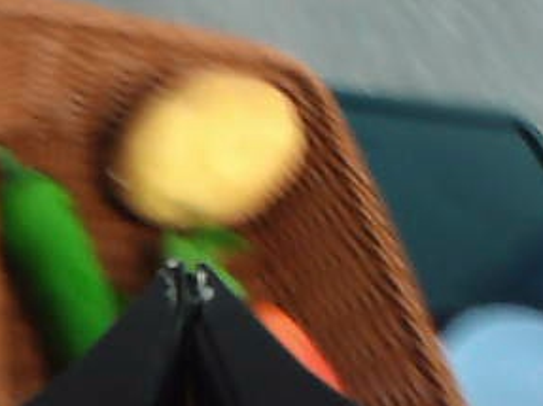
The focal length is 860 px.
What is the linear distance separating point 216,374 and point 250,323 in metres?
0.013

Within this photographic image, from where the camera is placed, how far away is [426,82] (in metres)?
0.610

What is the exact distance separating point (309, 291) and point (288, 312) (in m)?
0.013

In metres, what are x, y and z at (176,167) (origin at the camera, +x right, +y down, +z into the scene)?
(-0.037, -0.014, 0.338)

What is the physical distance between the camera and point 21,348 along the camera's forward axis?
12.19 inches

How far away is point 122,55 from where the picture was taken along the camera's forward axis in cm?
37.1

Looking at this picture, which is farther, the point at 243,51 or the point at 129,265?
the point at 243,51

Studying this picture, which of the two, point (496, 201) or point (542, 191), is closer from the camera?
point (496, 201)

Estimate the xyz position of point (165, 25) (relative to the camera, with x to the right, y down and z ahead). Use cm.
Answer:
(-4.8, -8.0, 38.1)

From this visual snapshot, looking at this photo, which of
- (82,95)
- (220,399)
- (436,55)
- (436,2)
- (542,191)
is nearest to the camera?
(220,399)

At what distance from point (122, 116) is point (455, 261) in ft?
0.701

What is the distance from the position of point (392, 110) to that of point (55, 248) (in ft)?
1.000

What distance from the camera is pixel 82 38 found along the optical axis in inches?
14.05

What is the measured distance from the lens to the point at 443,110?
0.591m

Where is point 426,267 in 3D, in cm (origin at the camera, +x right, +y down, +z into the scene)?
(8.3, 3.4, 48.1)

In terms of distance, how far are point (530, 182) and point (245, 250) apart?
0.897 feet

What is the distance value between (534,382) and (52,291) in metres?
0.284

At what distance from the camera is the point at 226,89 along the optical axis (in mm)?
364

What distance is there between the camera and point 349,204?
1.261 ft

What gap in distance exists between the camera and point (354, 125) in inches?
20.55

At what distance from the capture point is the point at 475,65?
0.668m

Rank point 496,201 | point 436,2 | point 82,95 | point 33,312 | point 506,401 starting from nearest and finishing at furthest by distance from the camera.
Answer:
point 33,312, point 82,95, point 506,401, point 496,201, point 436,2

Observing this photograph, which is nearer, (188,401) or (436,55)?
(188,401)
